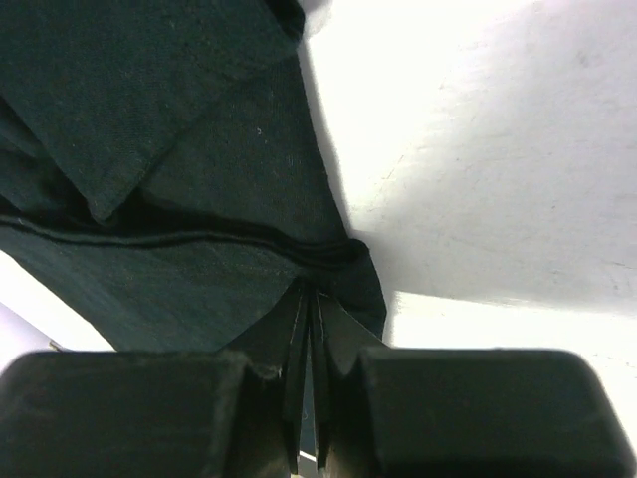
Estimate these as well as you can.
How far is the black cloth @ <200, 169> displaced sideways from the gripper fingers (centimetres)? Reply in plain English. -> Probably 3.4 centimetres to the left.
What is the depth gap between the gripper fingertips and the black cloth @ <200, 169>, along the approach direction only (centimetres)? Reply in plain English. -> 1.6 centimetres more.
